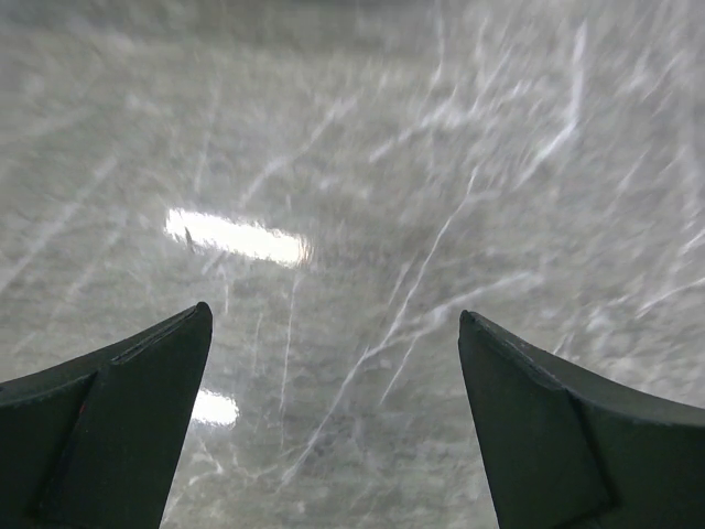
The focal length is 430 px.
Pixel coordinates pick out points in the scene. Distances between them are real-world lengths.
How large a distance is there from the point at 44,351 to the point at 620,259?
1.463 feet

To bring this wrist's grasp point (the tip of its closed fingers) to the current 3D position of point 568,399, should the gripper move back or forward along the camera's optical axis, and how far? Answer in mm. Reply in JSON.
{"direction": "back", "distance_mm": 73}

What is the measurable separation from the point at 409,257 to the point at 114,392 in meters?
0.263

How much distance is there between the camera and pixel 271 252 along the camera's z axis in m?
0.318

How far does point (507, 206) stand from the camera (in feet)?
1.141

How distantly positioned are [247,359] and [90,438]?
0.231m

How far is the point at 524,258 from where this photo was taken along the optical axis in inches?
13.65

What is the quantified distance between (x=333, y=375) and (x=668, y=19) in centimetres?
43.0

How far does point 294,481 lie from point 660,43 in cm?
48.0

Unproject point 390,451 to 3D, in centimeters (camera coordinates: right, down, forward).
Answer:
(2.9, 13.7, 32.0)

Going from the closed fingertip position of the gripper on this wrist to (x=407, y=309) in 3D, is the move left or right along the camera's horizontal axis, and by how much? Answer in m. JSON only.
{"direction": "right", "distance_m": 0.049}

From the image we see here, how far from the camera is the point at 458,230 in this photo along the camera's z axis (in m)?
0.340

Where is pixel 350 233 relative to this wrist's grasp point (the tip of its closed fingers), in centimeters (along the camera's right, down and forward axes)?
(0.6, -4.4, 17.8)

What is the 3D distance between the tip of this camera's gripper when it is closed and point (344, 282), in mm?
175

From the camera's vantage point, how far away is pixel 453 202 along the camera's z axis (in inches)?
13.44

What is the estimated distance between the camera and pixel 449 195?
1.120 feet

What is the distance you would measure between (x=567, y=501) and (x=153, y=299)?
290 millimetres

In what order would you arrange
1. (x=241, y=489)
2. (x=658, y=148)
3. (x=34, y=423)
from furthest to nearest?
1. (x=658, y=148)
2. (x=241, y=489)
3. (x=34, y=423)

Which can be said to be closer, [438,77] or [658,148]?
[438,77]

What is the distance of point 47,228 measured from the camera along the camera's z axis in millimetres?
297

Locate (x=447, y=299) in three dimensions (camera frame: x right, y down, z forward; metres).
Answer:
(0.075, 0.025, 0.335)

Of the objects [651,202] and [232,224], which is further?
[651,202]

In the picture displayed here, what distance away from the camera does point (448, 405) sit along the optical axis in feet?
1.079

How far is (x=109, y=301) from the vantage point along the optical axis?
0.299 m

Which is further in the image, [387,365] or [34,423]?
[387,365]

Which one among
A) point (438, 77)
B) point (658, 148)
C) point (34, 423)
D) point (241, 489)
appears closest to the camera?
point (34, 423)

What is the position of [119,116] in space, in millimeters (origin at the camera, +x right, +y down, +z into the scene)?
(-168, -109, 309)
